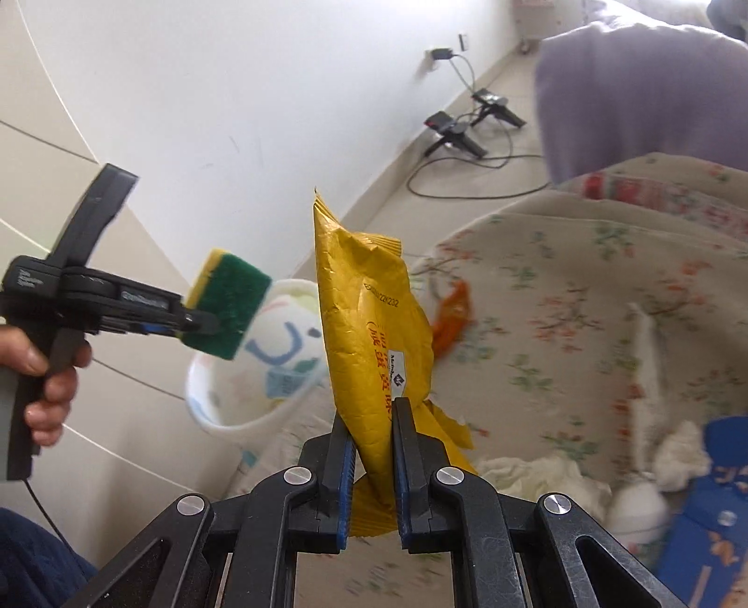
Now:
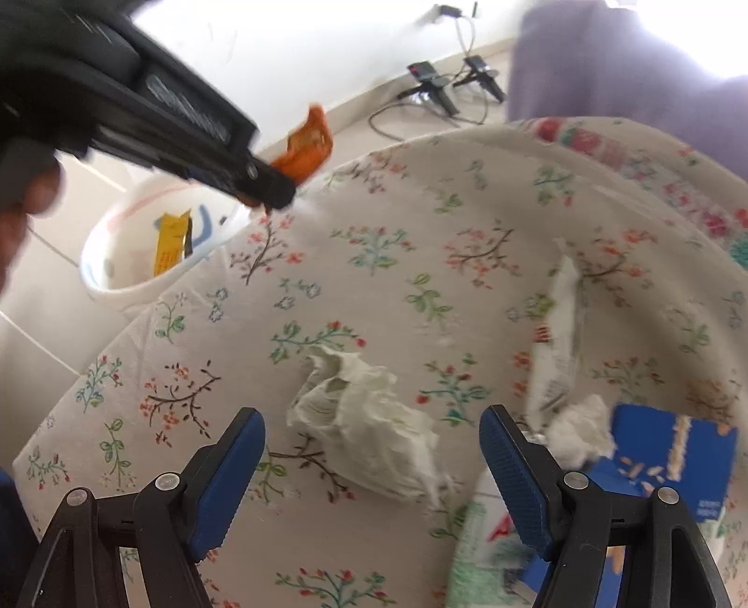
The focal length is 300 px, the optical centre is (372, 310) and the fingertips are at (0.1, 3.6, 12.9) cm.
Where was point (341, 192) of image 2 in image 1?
[425, 292]
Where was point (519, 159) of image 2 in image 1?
[576, 223]
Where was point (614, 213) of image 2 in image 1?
[669, 252]
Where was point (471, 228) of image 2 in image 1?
[550, 296]
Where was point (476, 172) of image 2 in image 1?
[541, 243]
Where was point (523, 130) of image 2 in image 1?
[572, 193]
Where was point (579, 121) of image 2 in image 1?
[618, 170]
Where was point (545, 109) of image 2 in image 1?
[582, 160]
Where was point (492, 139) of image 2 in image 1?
[547, 208]
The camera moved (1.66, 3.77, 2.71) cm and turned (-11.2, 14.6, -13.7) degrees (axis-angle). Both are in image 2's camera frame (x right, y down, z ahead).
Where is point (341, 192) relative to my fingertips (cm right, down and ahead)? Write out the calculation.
Same point in image 1: (425, 292)
Lens distortion: too large to triangulate
Depth by eye ~ 25.9 cm
Right of the camera ~ -2.9 cm
Down from the camera ~ -10.8 cm
Offset = (right, down, depth) - fingertips = (-2.9, -10.8, 25.9) - (0.1, 3.6, 12.9) = (-3.0, -14.4, 13.0) cm
If I closed now, would that point be between the fingertips? no
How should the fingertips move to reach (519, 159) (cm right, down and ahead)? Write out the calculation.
Same point in image 1: (576, 223)
Lens distortion: too large to triangulate
Depth by eye ~ 18.0 cm
Right of the camera ~ 10.7 cm
Down from the camera ~ -11.0 cm
Offset = (right, down, depth) - fingertips = (10.7, -11.0, 18.0) - (0.1, 3.6, 12.9) = (10.6, -14.6, 5.1) cm
If I closed now, would that point be between the fingertips? no
